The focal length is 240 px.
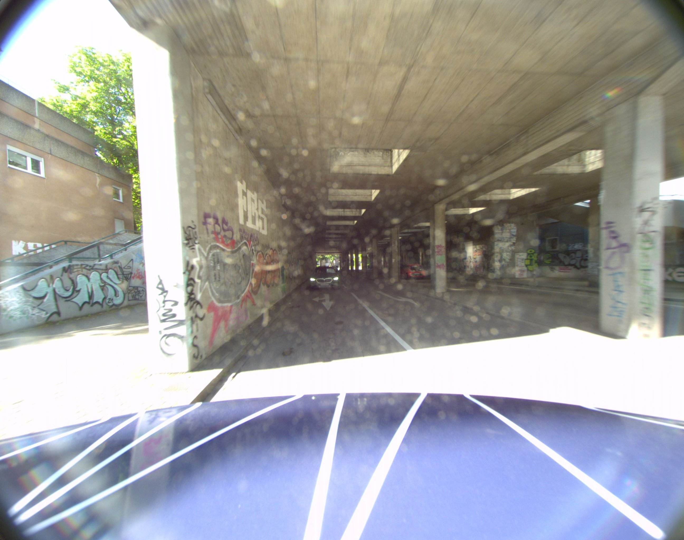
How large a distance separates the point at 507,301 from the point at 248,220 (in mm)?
9971

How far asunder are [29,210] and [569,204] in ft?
100

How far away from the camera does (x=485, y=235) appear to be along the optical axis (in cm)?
1998

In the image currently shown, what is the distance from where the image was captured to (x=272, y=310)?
351 inches

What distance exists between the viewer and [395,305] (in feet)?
31.5

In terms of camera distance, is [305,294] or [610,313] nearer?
[610,313]

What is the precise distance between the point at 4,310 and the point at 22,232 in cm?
1368

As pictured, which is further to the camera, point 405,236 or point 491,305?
point 405,236

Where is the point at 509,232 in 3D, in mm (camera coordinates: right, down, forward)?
(12896, -3129, 18658)

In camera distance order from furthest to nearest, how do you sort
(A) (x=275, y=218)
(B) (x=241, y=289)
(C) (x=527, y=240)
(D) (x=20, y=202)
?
(C) (x=527, y=240) → (D) (x=20, y=202) → (A) (x=275, y=218) → (B) (x=241, y=289)

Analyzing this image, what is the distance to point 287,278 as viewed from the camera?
1317 cm

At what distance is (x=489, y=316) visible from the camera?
6.87m

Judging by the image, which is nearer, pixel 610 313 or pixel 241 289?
pixel 610 313

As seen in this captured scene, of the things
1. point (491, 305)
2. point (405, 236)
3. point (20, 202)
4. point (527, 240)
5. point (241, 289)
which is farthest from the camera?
point (405, 236)

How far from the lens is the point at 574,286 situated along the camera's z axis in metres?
13.4

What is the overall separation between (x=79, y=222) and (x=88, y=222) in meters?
0.78

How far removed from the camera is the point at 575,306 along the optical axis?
8393mm

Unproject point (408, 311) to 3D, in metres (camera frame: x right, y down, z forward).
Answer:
(2.27, 1.36, 8.43)

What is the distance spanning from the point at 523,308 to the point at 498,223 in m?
12.7

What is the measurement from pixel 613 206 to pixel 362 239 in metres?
27.1

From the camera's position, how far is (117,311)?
8.52m

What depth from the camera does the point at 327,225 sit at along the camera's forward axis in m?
19.9

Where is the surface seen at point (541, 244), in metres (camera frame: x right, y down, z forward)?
(15.49, -2.16, 18.74)
